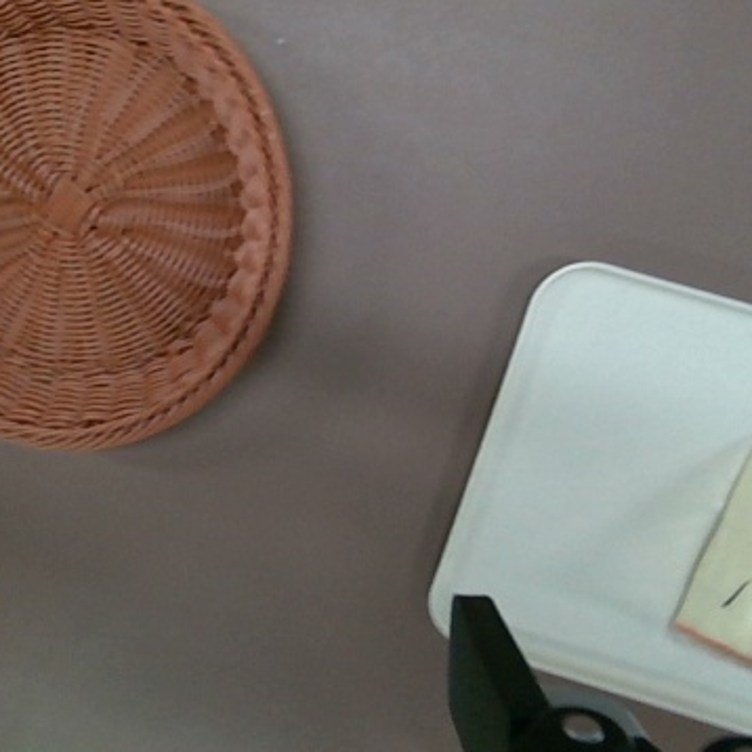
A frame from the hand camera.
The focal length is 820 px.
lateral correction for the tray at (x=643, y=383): right
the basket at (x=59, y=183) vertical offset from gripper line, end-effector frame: up by 9.3 cm
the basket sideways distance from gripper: left by 12.3 cm
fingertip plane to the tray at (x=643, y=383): 33.2 cm
